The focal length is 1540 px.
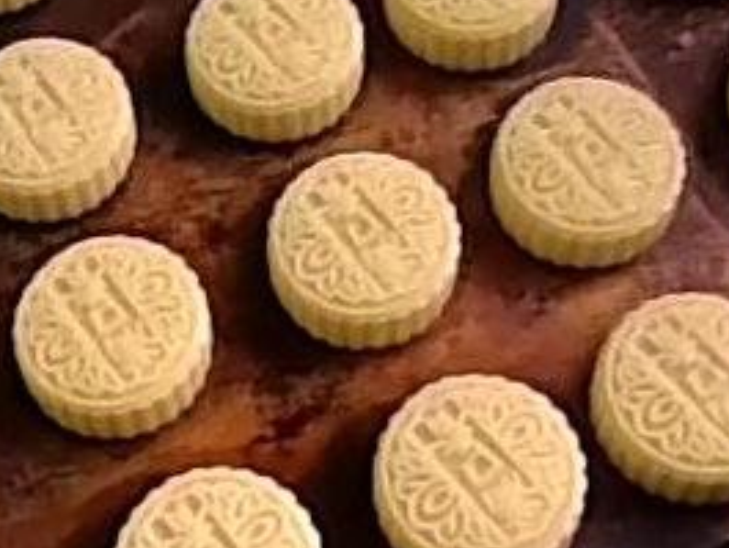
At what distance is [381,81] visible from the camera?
0.597m

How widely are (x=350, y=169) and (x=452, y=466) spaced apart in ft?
0.381

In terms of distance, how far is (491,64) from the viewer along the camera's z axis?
591mm

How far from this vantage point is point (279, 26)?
1.880 feet

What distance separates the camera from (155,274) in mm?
530

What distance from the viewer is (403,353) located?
0.547 m

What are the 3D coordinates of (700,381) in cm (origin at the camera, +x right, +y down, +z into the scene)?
(10.8, 3.4, 50.8)

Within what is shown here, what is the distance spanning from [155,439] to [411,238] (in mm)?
112

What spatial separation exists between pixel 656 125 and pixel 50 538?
0.257 metres

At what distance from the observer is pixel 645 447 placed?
0.504 m

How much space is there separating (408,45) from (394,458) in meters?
0.177

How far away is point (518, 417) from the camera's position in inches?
19.87

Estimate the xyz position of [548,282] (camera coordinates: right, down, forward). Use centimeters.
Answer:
(6.6, 0.3, 55.9)

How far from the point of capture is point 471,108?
0.591 metres

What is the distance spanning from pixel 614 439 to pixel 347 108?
6.61 inches

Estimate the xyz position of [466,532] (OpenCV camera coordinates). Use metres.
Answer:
(0.031, 0.081, 0.489)

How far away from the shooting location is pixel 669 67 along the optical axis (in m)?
0.597
